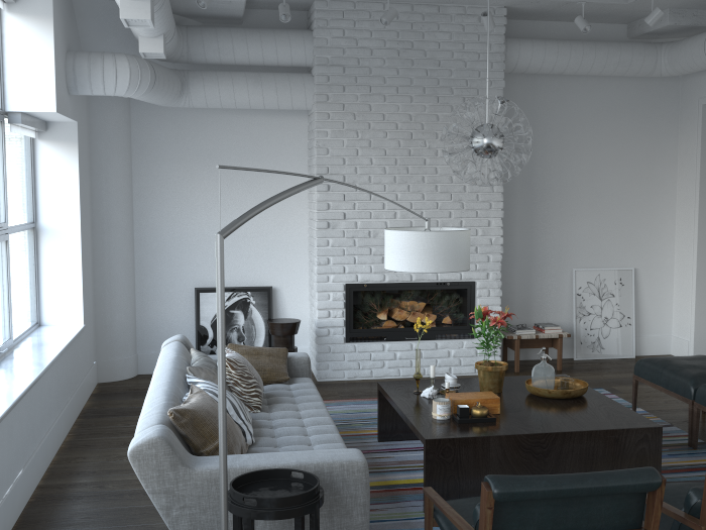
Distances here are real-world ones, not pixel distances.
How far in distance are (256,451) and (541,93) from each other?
5294 mm

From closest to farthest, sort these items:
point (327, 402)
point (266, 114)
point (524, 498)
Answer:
point (524, 498) → point (327, 402) → point (266, 114)

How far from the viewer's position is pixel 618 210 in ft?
28.3

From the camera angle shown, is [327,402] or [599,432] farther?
[327,402]

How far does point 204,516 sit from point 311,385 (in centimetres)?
215

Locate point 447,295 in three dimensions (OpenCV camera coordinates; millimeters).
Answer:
(831, 267, 7839)

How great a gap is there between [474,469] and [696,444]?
1.88 m

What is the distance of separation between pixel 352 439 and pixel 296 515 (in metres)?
2.61

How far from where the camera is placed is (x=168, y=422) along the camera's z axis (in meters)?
3.92

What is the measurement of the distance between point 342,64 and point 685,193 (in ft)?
11.8

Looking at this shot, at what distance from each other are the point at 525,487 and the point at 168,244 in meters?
5.58

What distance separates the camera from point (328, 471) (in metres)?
3.73

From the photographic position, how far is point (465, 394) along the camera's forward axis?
16.7 feet

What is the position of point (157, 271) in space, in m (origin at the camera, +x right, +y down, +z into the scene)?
(-1.73, 0.05, 8.02)

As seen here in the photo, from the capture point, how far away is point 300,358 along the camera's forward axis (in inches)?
238

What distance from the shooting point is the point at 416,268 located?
14.1 feet

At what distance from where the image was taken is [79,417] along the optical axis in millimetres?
6588

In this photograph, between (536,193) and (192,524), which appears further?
(536,193)

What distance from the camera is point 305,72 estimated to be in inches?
317

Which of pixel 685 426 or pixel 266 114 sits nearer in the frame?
pixel 685 426

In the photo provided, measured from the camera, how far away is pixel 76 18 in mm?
6963

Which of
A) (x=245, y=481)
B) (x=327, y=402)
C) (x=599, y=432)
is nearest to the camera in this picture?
(x=245, y=481)

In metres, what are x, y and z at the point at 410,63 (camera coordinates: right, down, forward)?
(0.49, -1.71, 7.59)
